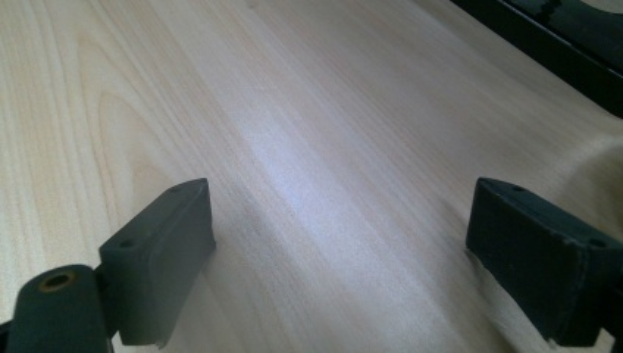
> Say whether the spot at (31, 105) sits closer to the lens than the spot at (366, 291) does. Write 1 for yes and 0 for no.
0
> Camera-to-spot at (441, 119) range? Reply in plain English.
Roughly 5 inches.
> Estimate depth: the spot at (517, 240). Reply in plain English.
It's roughly 3 inches from the lens.
